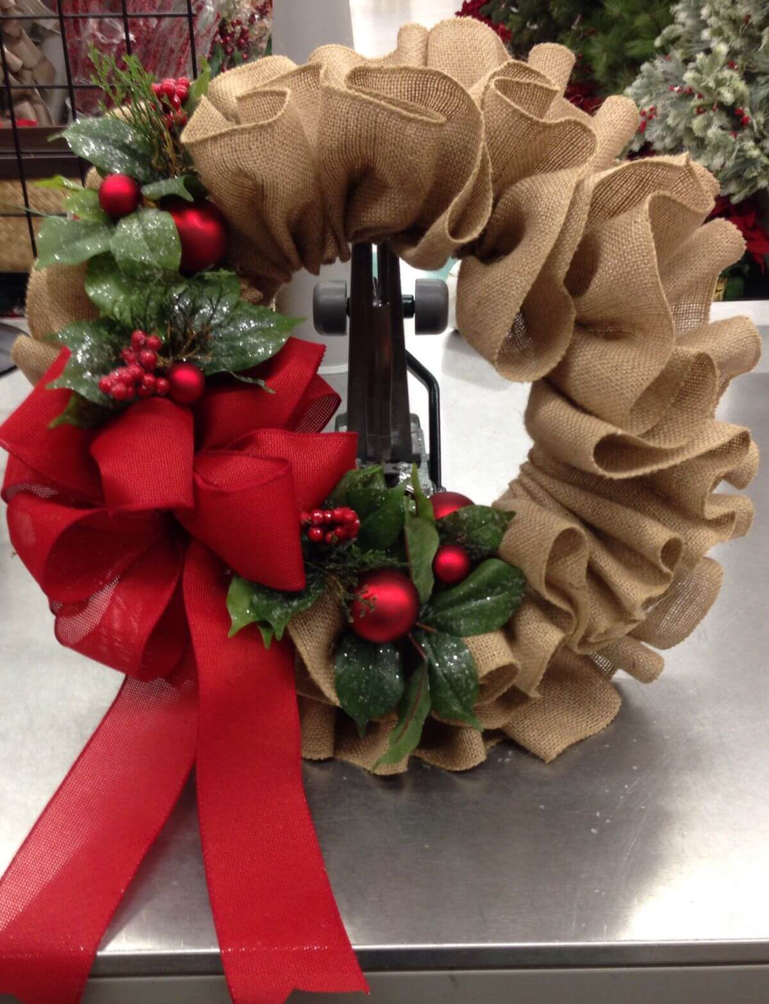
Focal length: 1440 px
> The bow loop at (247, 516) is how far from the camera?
approx. 89.0 cm
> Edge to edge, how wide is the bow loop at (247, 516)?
approx. 6.6 cm
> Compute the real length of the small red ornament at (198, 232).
approx. 5.0 cm
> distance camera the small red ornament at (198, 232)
approx. 92.4 cm
